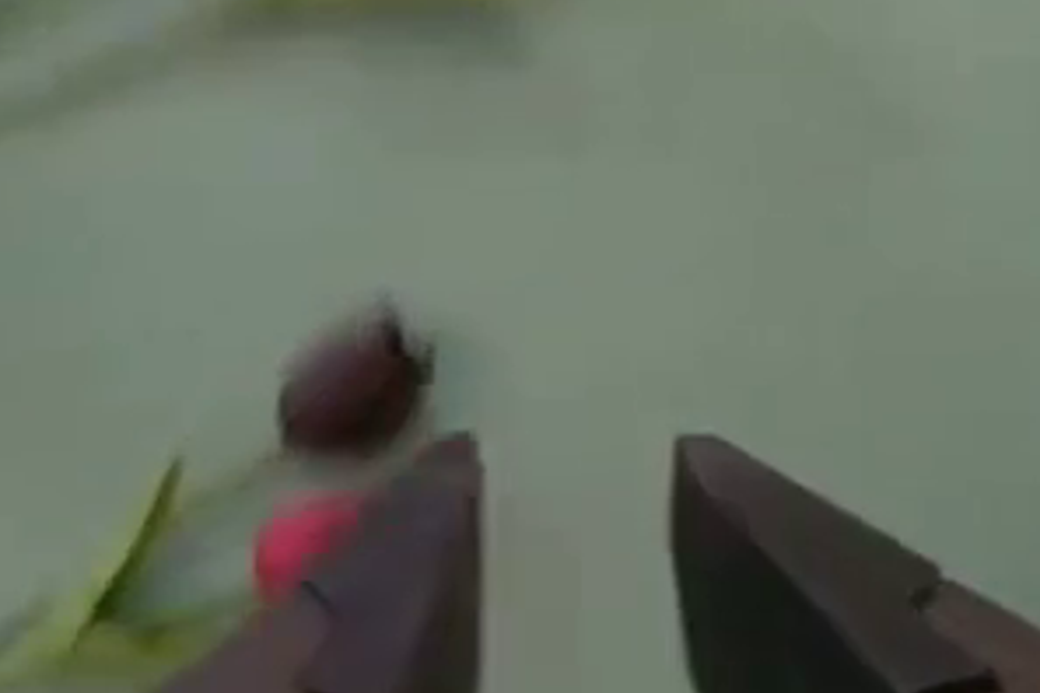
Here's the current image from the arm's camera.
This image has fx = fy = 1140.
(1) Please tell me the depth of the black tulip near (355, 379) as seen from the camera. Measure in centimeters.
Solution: 30.2
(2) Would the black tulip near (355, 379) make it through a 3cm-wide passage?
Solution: no
